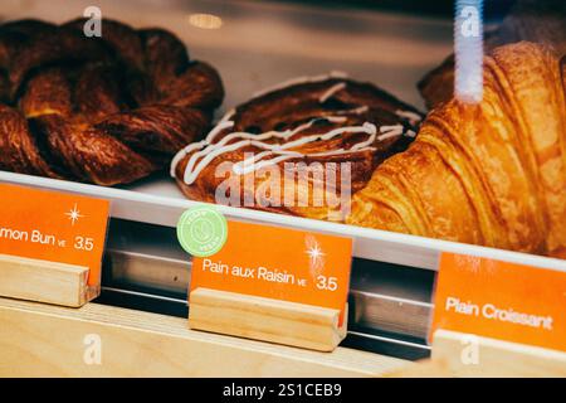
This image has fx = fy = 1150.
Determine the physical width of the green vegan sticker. ~2.0 cm
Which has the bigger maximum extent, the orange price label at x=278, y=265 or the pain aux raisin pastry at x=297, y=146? the pain aux raisin pastry
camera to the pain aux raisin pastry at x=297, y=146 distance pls ~52.7 cm
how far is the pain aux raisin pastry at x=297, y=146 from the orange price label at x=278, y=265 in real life ~9.6 cm
